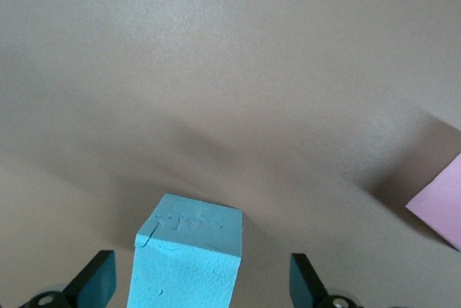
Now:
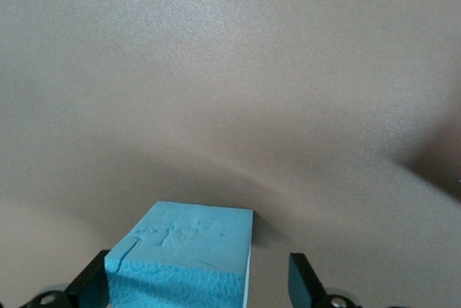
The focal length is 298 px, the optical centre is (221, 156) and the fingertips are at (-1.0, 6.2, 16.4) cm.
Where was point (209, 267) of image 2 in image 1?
[216, 250]
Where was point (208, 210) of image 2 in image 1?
[207, 206]
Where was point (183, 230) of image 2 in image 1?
[191, 219]
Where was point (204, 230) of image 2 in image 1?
[207, 221]
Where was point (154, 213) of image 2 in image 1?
[165, 204]
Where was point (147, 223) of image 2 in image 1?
[161, 211]
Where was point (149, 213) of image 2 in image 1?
[161, 202]
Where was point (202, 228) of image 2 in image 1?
[205, 220]
